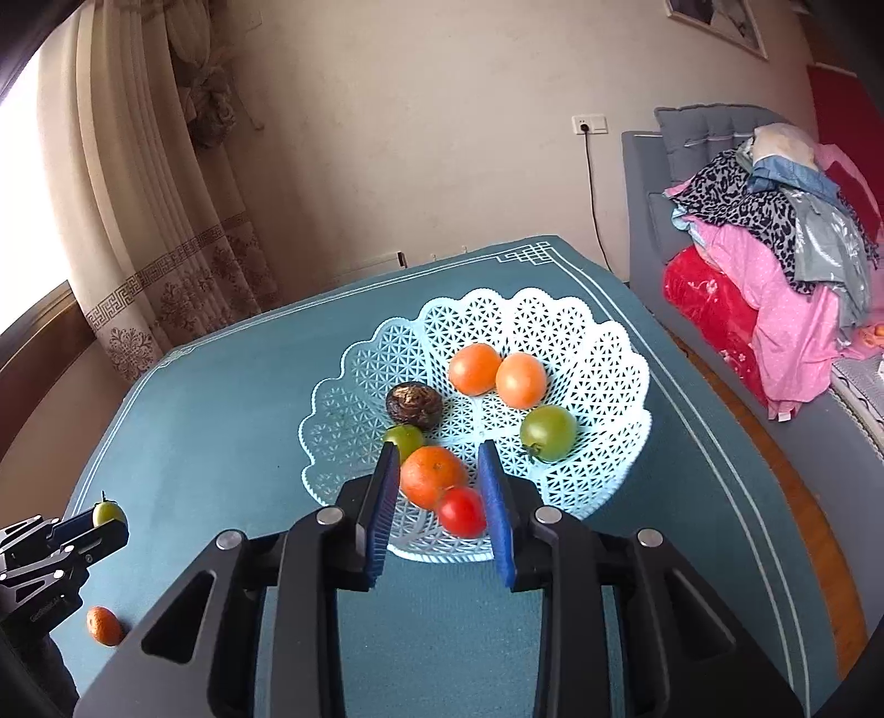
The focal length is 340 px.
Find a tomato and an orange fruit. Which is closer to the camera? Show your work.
Tomato: pixel (547, 432), depth ≈ 18.7 cm
Orange fruit: pixel (474, 365), depth ≈ 25.1 cm
Comparison: 18.7 < 25.1
Answer: tomato
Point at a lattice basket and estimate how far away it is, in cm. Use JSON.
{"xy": [596, 375], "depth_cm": 21.3}
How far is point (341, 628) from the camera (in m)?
0.147
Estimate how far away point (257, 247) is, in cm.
125.9
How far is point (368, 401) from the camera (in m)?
0.257
